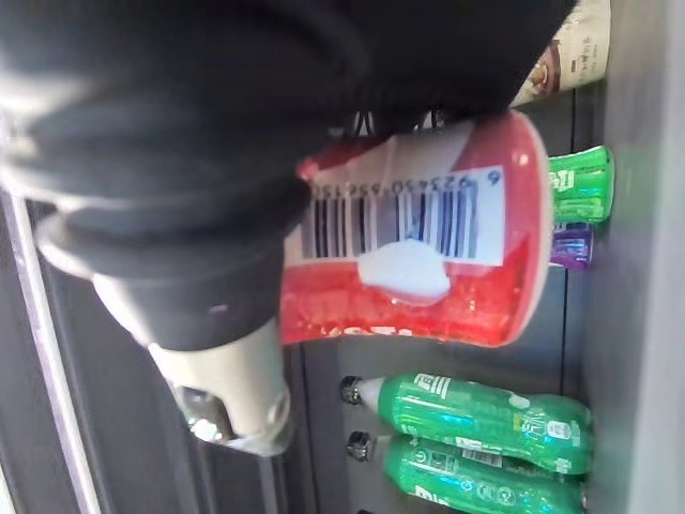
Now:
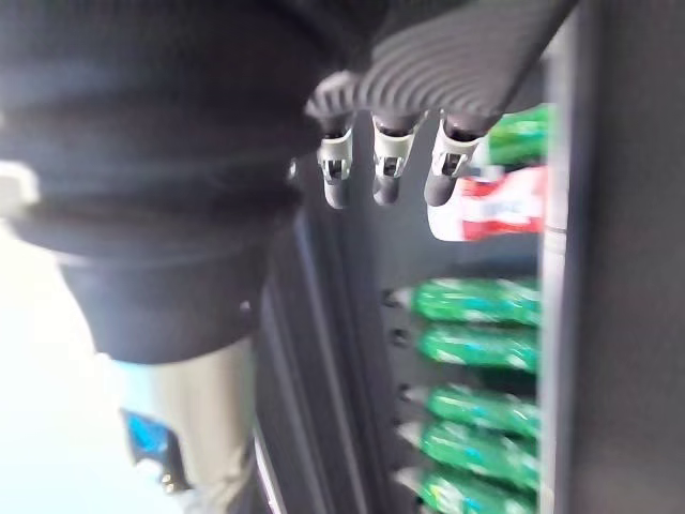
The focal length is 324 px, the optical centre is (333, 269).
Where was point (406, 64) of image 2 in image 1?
moved
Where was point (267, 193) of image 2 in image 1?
on the gripper
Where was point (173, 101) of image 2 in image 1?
on the gripper
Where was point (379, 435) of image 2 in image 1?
out of view
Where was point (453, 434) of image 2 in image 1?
out of view
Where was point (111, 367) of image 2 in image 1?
on the gripper
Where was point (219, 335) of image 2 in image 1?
on the gripper
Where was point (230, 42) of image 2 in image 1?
on the gripper
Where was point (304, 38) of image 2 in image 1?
on the gripper
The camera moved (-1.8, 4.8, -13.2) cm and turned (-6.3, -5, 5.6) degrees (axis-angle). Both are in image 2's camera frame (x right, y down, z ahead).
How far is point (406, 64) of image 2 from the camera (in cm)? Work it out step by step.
Match in image 1: it moved, so can't triangulate
Estimated depth ~ 7.1 cm
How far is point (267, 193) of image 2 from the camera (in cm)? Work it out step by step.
Match in image 1: it moves with the camera, so can't triangulate
Estimated depth ~ 6.0 cm
